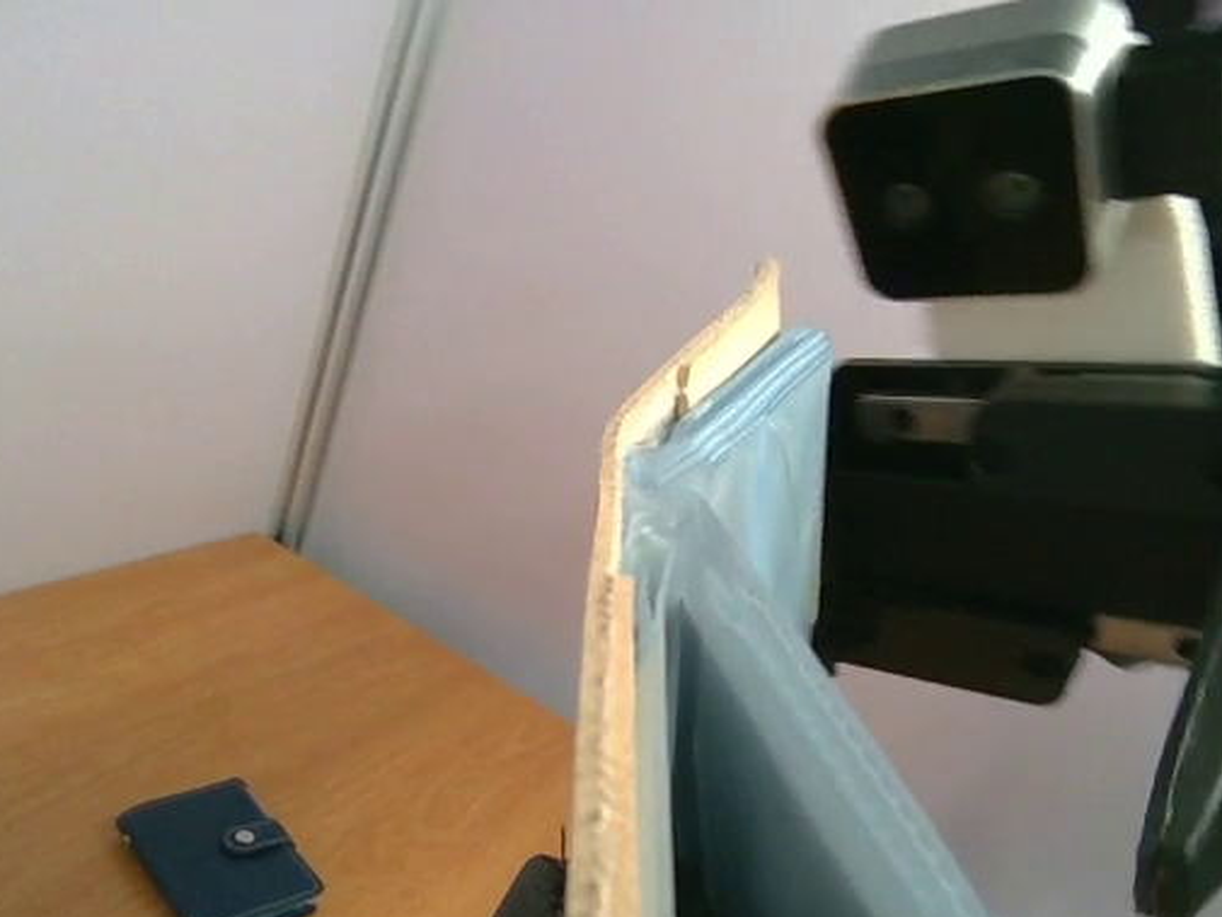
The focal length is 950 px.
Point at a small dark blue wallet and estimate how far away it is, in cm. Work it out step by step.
Location: (221, 862)
Endpoints: (165, 896), (279, 823)
Size in the image = √((279 − 165)² + (896 − 823)²) = 135 px
Physical size ≈ 7.5 cm
Distance = focal length × physical size / size in the image = 950 × 7.5 / 135 = 52.8 cm
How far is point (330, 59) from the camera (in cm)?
73.8
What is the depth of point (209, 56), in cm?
64.6
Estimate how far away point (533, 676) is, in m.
0.880
